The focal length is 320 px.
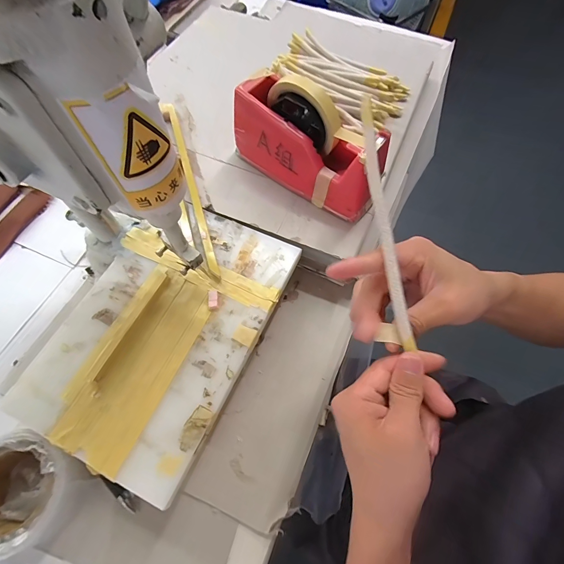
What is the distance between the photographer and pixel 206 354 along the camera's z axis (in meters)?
0.342

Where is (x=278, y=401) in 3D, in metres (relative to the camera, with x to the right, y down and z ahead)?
(-0.004, 0.143, 0.381)

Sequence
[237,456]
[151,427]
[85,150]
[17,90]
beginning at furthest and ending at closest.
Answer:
[237,456]
[151,427]
[85,150]
[17,90]

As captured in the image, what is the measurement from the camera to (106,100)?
16.7 cm

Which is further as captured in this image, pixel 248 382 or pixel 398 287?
pixel 248 382

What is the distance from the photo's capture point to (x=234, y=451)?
0.355 m

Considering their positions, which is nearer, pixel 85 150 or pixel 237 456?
pixel 85 150

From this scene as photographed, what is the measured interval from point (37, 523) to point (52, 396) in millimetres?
108

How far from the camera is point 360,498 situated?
22.1 centimetres

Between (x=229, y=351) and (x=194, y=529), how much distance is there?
180 millimetres

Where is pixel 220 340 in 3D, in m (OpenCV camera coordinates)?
(-0.067, 0.064, 0.349)

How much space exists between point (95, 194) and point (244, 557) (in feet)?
1.162

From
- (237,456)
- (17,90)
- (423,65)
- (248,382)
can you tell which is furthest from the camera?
(423,65)

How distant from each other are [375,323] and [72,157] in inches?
9.15

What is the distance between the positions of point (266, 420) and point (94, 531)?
197 millimetres

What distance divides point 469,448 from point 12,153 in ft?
1.472

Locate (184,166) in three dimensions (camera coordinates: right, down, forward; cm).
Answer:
(-13.4, -15.9, 44.4)

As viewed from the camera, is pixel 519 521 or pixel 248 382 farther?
pixel 248 382

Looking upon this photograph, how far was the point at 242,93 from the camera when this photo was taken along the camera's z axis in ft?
1.238

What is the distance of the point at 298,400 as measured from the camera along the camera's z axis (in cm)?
38.2

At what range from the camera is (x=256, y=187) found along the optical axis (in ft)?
1.437

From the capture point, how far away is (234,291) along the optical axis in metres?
0.374

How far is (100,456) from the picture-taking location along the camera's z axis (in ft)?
0.982
